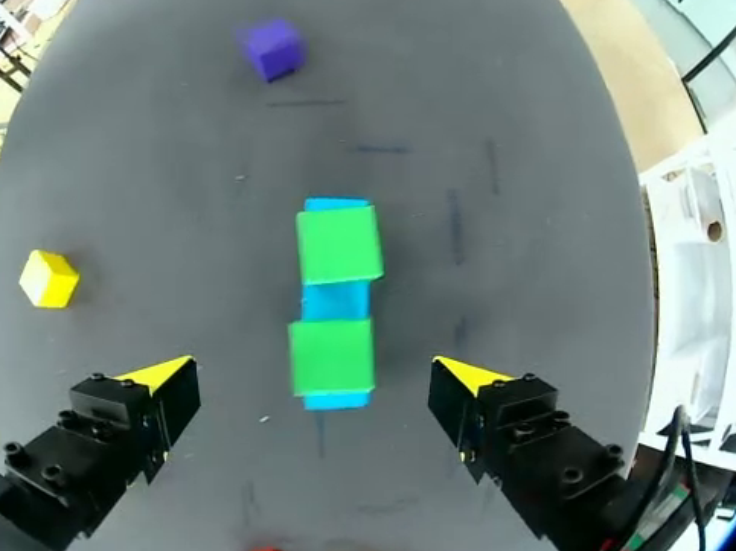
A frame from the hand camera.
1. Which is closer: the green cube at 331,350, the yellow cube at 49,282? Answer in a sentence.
Of the green cube at 331,350 and the yellow cube at 49,282, the one in front from the camera's view is the green cube.
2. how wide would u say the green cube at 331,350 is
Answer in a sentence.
The true width of the green cube at 331,350 is 32 mm.
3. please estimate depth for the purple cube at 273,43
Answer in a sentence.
The picture puts the purple cube at 273,43 at a depth of 181 mm.
